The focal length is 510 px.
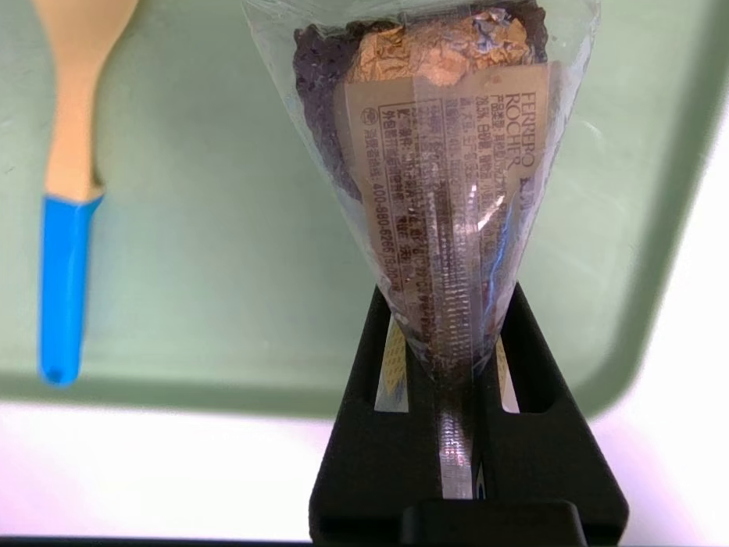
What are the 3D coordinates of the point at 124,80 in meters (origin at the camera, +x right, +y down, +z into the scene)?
(-0.074, -0.060, 0.161)

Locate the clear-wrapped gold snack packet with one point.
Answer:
(438,147)

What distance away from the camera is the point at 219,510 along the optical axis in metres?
0.26

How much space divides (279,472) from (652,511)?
7.05 inches

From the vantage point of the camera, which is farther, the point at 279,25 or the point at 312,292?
the point at 312,292

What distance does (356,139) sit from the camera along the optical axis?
74 millimetres

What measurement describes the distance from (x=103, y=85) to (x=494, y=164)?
0.14m

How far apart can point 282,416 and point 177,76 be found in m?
0.14

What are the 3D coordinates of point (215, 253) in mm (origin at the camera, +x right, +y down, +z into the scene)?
(-54, -7, 188)

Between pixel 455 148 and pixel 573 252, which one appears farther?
pixel 573 252

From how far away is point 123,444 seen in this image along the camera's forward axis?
0.24m

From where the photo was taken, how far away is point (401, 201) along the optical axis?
76mm

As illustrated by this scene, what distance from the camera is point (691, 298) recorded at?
6.99 inches

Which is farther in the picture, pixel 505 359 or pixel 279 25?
pixel 279 25

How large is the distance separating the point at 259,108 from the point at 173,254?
0.07 meters

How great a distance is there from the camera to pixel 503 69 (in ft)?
0.23

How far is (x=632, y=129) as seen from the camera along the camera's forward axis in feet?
0.50

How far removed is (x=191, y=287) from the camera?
19.6 centimetres
